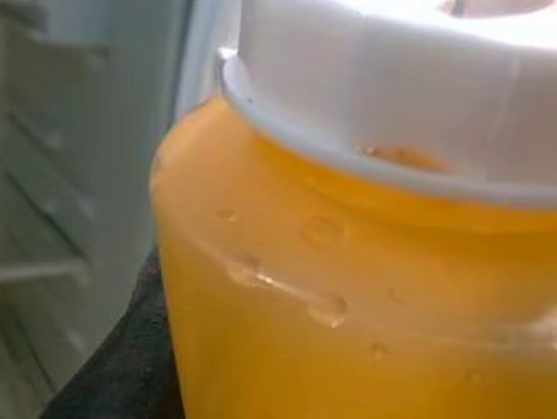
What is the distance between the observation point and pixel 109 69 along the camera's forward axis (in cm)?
44.2

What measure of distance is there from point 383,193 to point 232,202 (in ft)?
0.043

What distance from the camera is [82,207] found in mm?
510

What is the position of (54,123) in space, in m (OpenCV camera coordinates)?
(-0.178, -0.069, 0.537)

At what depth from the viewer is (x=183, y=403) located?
2.46 inches

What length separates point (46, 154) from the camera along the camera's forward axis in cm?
56.0

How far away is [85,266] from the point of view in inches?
20.51

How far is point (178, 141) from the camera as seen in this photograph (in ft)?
0.211

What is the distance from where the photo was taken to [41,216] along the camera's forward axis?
0.590 m

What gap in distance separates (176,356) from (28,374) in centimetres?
64.3

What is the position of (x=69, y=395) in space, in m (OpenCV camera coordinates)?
(-0.020, 0.018, 0.062)

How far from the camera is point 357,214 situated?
0.057 meters

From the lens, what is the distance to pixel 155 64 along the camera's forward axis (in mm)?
398

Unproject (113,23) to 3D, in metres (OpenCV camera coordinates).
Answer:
(-0.104, -0.117, 0.424)
